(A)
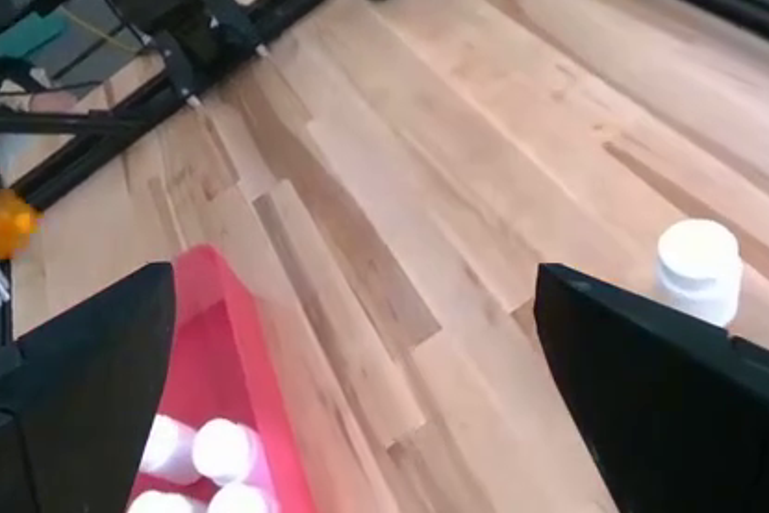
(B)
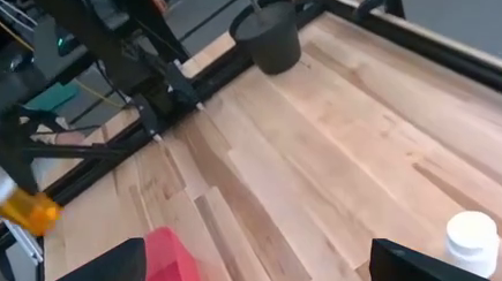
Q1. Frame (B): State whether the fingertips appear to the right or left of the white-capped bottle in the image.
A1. left

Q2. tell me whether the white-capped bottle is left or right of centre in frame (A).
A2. right

